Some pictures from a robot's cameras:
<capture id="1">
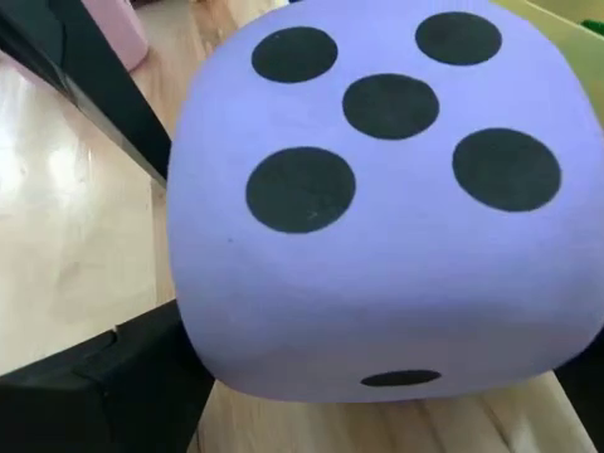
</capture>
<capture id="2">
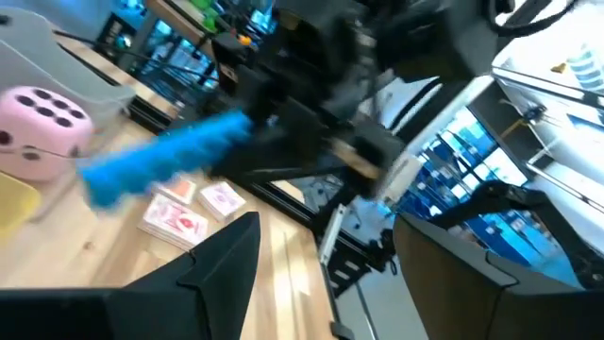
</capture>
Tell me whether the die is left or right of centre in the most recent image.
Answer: left
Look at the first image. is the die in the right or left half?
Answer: right
